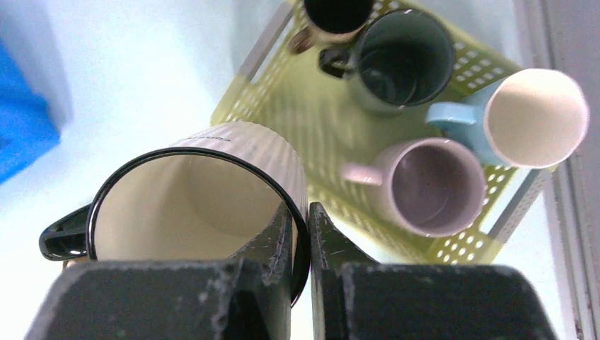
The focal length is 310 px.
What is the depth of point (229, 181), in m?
0.17
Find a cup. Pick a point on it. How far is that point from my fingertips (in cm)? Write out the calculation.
Where the fingertips would meet: pixel (301, 206), depth: about 14.9 cm
Cup: pixel (519, 122), depth: about 30.1 cm
Ahead = object depth - fingertip depth = 30.1 - 14.9 = 15.2 cm
Right of the fingertips: about 21.8 cm
Down from the fingertips: about -6.6 cm
Total distance = sqrt(ahead^2 + right^2 + down^2) = sqrt(15.2^2 + 21.8^2 + (-6.6)^2) = 27.4 cm
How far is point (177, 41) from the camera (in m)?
0.37
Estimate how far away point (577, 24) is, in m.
0.36
